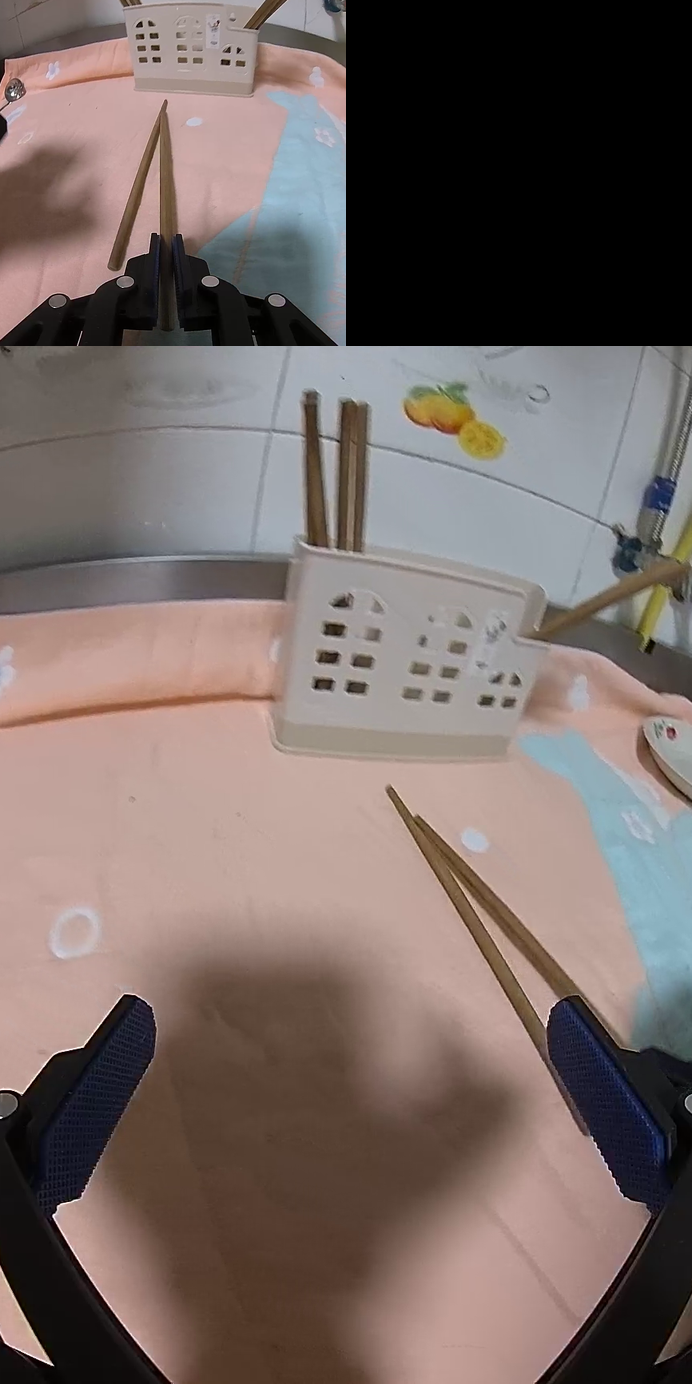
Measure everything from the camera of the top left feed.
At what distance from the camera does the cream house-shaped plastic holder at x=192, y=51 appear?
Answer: 27.2 cm
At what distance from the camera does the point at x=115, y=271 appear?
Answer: 12.5 cm
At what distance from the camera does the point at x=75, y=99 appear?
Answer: 33.4 cm
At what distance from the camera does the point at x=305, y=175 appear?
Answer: 18.0 cm
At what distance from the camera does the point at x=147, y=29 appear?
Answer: 26.0 cm
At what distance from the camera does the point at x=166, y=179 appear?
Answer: 18.0 cm
